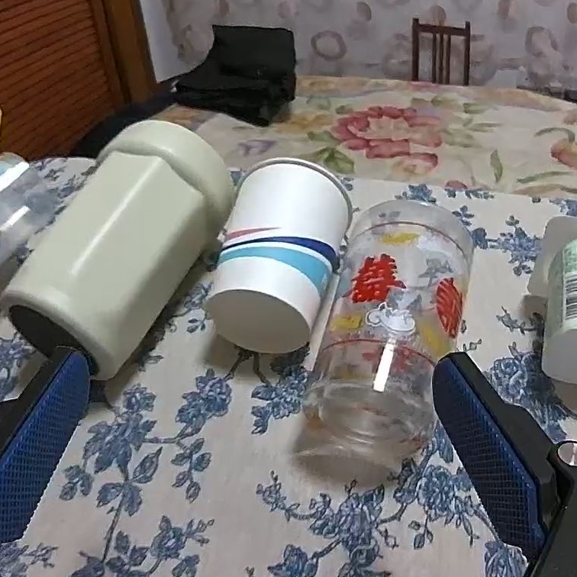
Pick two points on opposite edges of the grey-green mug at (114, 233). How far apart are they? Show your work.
True span ≈ 7.4 cm
Endpoints: (69, 200), (182, 283)
Span in pixels = sqrt((182 - 69)^2 + (283 - 200)^2) = 140 px
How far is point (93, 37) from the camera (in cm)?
117.8
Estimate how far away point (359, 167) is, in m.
0.923
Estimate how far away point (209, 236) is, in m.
0.271
